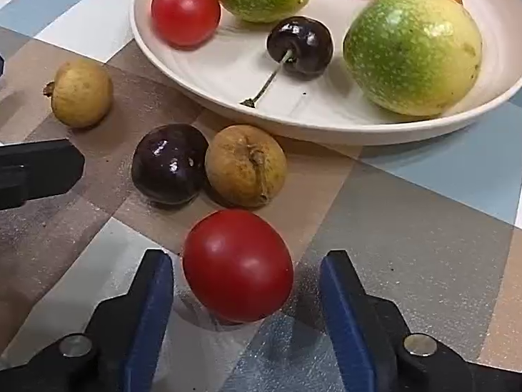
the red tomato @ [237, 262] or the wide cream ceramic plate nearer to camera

red tomato

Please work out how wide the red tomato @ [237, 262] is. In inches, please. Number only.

1.1

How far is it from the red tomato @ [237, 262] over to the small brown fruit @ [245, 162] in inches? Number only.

1.4

